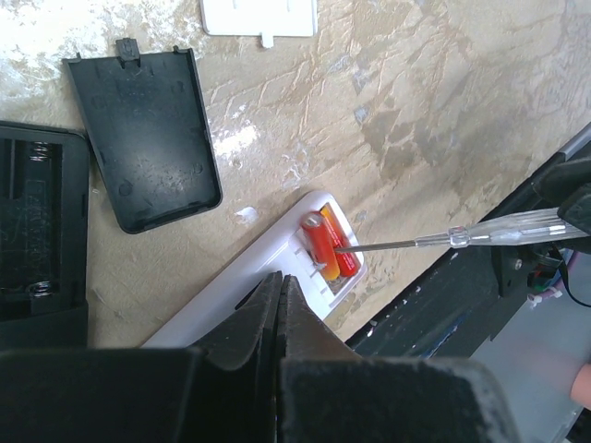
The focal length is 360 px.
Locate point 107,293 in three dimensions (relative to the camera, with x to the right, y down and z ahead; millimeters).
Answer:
(-71, 25, 131)

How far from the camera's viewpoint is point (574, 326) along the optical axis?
0.49 m

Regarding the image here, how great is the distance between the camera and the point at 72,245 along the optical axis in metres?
0.11

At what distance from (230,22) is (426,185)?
0.15m

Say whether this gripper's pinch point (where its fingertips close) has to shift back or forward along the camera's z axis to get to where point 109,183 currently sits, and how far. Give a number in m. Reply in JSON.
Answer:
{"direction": "back", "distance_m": 0.031}

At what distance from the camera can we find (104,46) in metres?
0.11

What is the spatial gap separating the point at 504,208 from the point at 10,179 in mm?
314

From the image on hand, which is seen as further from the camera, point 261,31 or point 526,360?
point 526,360

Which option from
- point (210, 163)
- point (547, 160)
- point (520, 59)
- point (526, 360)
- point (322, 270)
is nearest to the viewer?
point (210, 163)

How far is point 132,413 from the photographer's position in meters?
0.03

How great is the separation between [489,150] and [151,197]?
0.779ft

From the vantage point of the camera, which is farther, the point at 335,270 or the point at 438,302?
the point at 438,302

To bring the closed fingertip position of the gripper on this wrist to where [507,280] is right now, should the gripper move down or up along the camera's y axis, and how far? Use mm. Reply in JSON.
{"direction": "down", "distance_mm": 23}

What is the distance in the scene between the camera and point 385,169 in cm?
20.1

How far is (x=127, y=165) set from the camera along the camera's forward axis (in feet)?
0.39

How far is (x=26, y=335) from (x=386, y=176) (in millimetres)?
173

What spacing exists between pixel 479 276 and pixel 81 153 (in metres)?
0.28

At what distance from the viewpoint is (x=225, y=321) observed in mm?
95

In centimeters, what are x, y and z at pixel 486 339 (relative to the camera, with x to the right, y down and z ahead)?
(16.8, 10.4, 32.4)

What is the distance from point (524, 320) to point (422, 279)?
0.20 meters

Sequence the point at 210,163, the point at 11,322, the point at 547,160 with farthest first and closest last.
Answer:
1. the point at 547,160
2. the point at 210,163
3. the point at 11,322

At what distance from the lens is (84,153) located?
10.8 cm

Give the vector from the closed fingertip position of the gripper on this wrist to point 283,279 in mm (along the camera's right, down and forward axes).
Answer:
(1, -3, -4)

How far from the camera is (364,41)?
169 mm

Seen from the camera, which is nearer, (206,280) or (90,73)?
(90,73)

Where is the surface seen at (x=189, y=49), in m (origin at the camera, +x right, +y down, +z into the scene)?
(-0.037, -0.058, 0.119)

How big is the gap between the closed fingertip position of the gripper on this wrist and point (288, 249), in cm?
1.5
